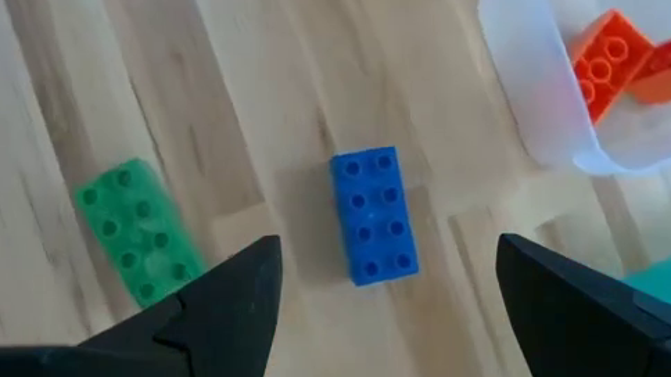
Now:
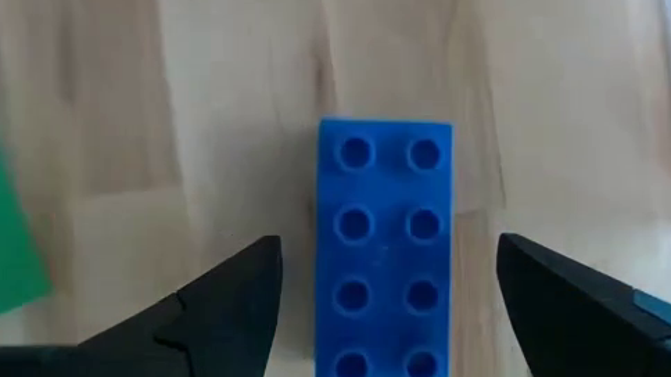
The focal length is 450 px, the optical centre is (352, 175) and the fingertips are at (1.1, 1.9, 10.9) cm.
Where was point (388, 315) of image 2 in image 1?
[382, 240]
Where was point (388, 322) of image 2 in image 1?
[383, 243]
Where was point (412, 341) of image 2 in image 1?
[395, 249]
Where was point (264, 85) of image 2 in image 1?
[296, 144]
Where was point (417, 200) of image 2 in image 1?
[385, 184]
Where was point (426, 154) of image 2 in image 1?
[384, 162]
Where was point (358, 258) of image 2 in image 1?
[363, 216]
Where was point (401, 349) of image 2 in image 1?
[391, 255]
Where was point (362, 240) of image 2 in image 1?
[363, 207]
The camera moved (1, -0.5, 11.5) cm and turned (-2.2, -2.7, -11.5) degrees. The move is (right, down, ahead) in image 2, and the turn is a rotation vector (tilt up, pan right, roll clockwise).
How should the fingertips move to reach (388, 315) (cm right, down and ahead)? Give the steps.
In image 1: (382, 240)
Lens distortion: small
Corrected for the turn = (382, 240) rotated by (2.2, 2.7, 11.5) degrees = (391, 230)
Parallax in y = 230 - 315 = -85 px
Pixels from centre = 230 - 175 = 55 px
Depth = (focal length · move down - pixels from centre · move ahead) / parallax = (450 · (-0.5) - 55 · 11.5) / (-85) = (-225 - 632.5) / (-85) = -857.5 / (-85) = 10.1 cm
Right of the camera = (x - centre x) · depth / focal length = (388 - 352) · 10.1 / 450 = 0.8 cm
Down from the camera = (y - centre y) · depth / focal length = (315 - 175) · 10.1 / 450 = 3.1 cm
Offset = (right, down, depth) - fingertips = (0.8, 3.1, 10.1) - (1.1, 1.9, 10.9) = (-0.3, 1.2, -0.8) cm
Between the fingers? yes
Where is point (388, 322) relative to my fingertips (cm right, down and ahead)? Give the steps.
In image 1: (383, 243)
Lens distortion: small
Corrected for the turn = (383, 243) rotated by (2.2, 2.7, 11.5) degrees = (392, 233)
Parallax in y = 233 - 322 = -89 px
Pixels from centre = 233 - 175 = 58 px
Depth = (focal length · move down - pixels from centre · move ahead) / parallax = (450 · (-0.5) - 58 · 11.5) / (-89) = (-225 - 667) / (-89) = -892 / (-89) = 10.0 cm
Right of the camera = (x - centre x) · depth / focal length = (388 - 352) · 10.0 / 450 = 0.8 cm
Down from the camera = (y - centre y) · depth / focal length = (322 - 175) · 10.0 / 450 = 3.3 cm
Offset = (right, down, depth) - fingertips = (0.8, 3.3, 10.0) - (1.1, 1.9, 10.9) = (-0.3, 1.4, -0.9) cm
Between the fingers? maybe
